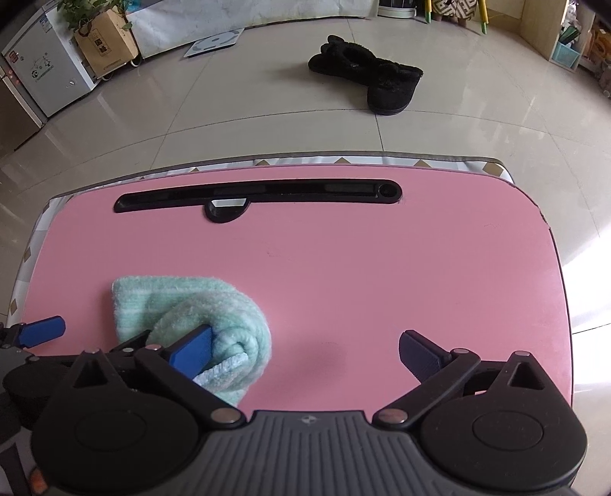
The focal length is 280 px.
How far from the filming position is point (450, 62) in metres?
0.750

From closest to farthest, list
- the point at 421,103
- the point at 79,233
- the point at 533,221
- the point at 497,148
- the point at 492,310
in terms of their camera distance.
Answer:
the point at 492,310 → the point at 533,221 → the point at 79,233 → the point at 497,148 → the point at 421,103

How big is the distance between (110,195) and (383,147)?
543mm

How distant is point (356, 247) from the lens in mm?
204

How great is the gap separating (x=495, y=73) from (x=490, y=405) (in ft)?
4.026

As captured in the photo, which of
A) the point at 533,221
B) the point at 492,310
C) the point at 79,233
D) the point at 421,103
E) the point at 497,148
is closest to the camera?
the point at 492,310

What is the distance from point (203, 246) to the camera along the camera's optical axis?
0.221 m

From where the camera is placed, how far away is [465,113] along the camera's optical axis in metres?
0.623

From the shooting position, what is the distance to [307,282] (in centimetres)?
19.9

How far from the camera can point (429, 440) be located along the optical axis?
47 millimetres

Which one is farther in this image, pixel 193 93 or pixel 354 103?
pixel 193 93

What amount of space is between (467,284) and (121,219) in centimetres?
32.2

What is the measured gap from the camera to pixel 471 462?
3.8 cm

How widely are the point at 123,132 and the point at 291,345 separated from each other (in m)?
1.015

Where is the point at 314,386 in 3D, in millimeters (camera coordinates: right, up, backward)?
(4, -77, -170)

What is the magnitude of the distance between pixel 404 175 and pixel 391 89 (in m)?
0.541

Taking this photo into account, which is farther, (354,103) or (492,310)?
(354,103)

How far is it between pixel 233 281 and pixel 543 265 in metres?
0.253

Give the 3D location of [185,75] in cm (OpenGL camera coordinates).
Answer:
(-49.0, 75.7, -87.3)

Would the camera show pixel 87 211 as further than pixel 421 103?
No

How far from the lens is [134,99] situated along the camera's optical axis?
87.0 centimetres

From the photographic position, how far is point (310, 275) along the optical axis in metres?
0.201

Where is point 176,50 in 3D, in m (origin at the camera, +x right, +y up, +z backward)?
(-0.675, 1.102, -1.033)
